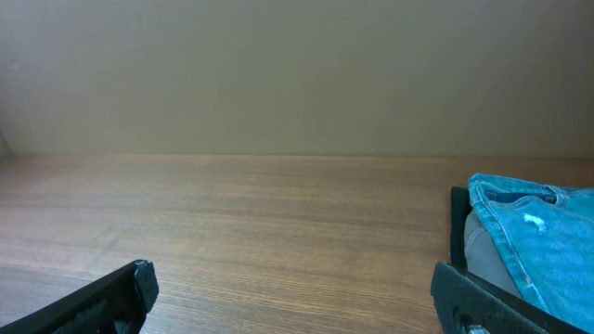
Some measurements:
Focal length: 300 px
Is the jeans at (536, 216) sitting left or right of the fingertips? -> That's right.
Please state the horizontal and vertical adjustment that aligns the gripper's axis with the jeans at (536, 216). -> It's 27.0 cm right and 11.9 cm down.
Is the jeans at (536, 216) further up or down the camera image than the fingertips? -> The jeans at (536, 216) is further up in the camera image.
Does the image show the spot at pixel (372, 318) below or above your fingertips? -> The spot at pixel (372, 318) appears below the fingertips in the image.
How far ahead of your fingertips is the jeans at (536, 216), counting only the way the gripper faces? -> 21.0 cm or so.
